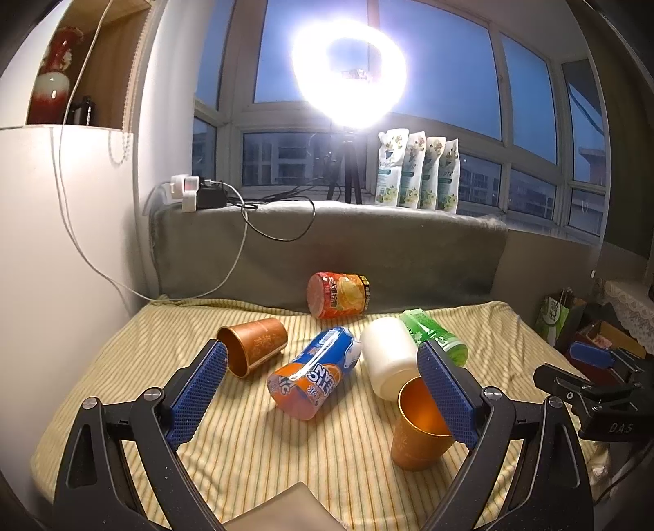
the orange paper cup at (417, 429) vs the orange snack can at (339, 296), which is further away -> the orange snack can
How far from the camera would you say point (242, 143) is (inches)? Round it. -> 43 in
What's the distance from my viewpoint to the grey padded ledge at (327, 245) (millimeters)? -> 484 mm
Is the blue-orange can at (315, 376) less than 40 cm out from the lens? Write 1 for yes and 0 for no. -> 1
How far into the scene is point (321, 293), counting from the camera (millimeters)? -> 422 mm
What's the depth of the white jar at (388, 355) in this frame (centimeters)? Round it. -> 27 cm
